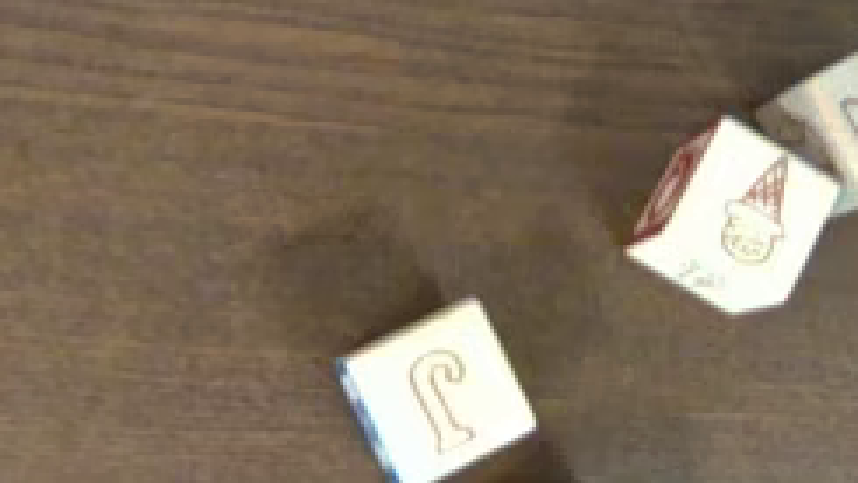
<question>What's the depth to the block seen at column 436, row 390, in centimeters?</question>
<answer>23.1 cm</answer>
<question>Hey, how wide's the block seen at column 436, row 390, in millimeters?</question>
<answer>31 mm</answer>
